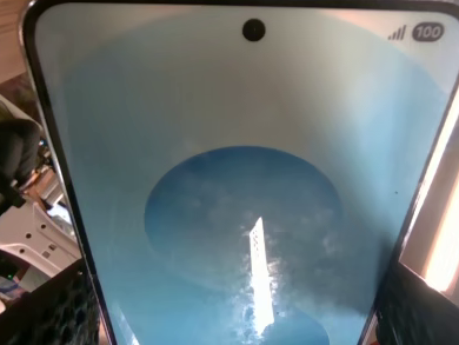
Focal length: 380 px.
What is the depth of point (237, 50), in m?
0.066
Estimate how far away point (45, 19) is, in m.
0.062
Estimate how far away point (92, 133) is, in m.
0.073
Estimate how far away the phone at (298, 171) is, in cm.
7.6
